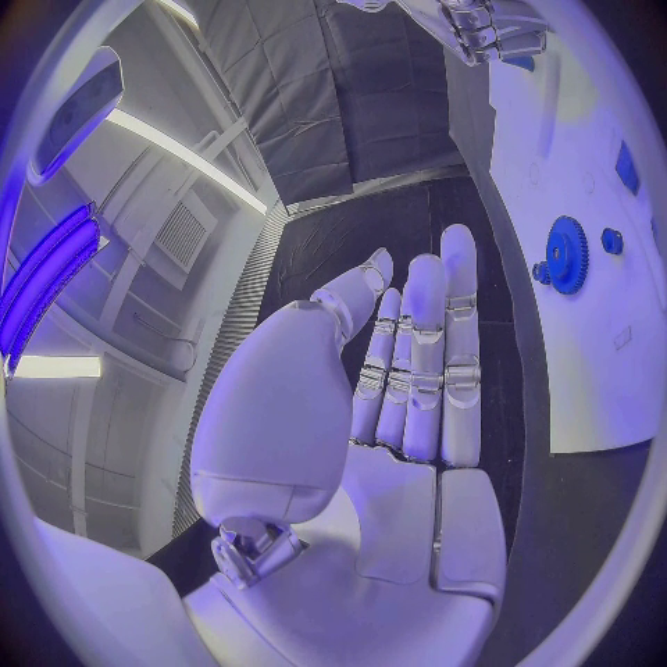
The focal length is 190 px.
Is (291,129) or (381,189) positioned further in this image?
(381,189)

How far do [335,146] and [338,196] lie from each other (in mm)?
315

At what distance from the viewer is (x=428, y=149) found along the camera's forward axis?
2.850ft

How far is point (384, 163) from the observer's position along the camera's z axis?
100.8cm

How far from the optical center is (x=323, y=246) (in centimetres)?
108.2

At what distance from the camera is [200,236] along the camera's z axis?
1.493 metres

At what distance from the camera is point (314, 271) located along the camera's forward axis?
102.8 cm

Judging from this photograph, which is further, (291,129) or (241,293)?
(241,293)

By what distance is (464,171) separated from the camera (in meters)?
0.848

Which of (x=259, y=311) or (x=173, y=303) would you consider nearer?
(x=259, y=311)

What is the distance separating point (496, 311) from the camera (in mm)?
586

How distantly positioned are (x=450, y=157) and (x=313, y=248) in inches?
39.69

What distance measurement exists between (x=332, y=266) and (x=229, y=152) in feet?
7.512

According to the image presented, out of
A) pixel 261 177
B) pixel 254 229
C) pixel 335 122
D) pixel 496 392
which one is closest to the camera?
pixel 496 392

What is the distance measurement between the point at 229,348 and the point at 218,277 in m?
0.762

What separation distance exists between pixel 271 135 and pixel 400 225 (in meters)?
0.901

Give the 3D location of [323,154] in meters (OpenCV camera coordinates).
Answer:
(-0.090, -0.907, 0.983)

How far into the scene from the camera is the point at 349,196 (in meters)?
1.181

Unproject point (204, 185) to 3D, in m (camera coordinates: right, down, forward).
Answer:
(-1.466, -1.329, 1.542)

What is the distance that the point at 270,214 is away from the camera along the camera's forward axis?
161.2cm

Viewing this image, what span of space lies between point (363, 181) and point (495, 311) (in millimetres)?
1046

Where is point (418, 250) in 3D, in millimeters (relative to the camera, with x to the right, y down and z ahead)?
(380, -316, 803)

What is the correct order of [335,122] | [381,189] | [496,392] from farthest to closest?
[381,189] > [335,122] > [496,392]
